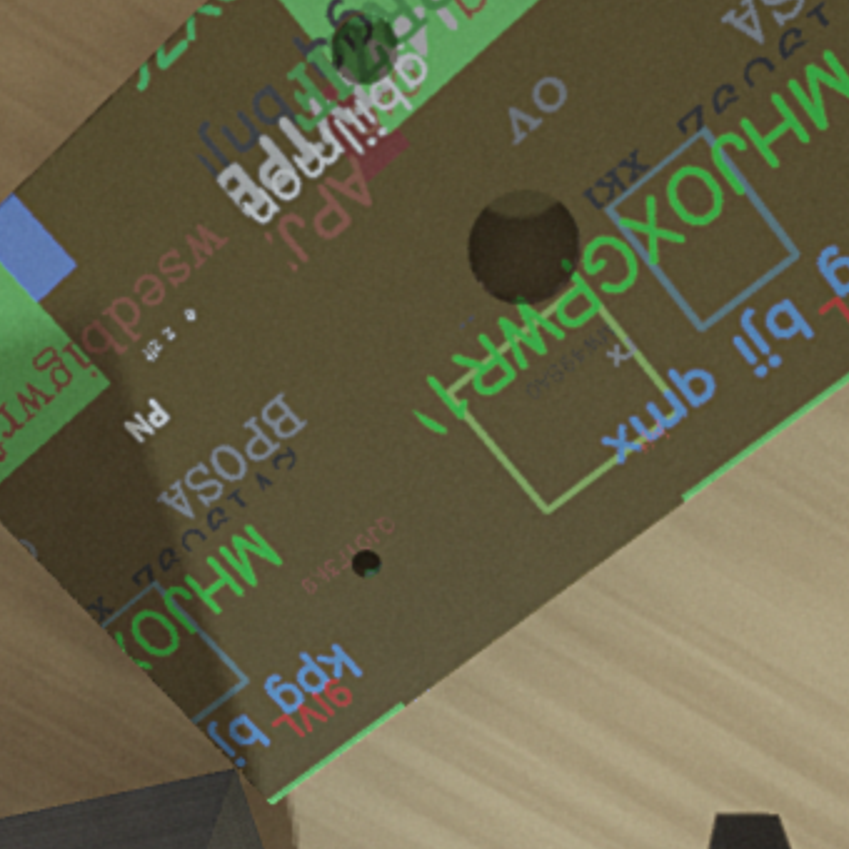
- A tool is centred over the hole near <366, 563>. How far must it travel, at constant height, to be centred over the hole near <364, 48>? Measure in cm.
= 6.9
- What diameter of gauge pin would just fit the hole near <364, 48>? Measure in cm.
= 0.9
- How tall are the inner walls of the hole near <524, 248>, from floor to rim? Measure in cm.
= 0.6
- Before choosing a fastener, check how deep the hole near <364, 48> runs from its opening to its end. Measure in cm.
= 0.4
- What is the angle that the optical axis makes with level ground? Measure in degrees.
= 76
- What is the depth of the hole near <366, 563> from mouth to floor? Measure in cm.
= 0.3
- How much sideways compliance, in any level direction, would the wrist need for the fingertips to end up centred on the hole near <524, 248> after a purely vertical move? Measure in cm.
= 6.2
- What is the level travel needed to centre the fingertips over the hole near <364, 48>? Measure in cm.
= 8.1
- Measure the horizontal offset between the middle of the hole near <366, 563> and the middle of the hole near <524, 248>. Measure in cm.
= 4.9
